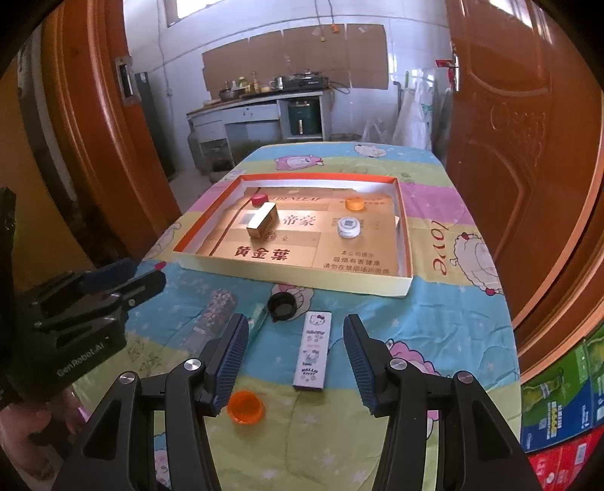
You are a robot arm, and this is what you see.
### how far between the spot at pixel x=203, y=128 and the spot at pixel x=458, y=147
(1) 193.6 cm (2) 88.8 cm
1

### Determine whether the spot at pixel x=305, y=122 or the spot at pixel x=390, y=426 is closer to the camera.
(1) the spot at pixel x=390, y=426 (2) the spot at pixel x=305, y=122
1

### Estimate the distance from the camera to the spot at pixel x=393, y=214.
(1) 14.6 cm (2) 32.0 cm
2

